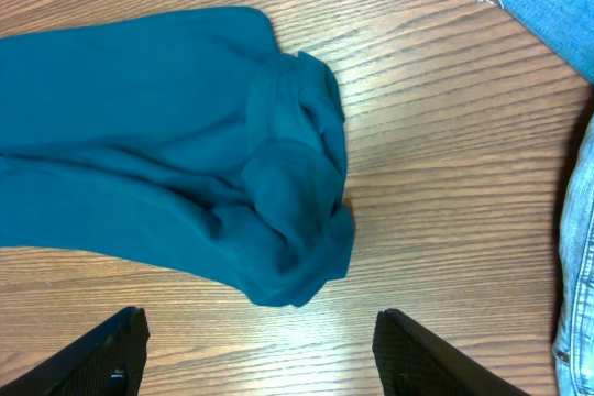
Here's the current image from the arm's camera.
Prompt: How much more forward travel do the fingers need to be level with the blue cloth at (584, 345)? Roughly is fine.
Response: 0.13 meters

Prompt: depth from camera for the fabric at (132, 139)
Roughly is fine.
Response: 0.35 meters

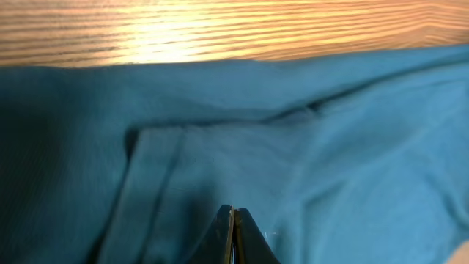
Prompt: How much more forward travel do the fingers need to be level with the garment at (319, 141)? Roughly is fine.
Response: 0.10 meters

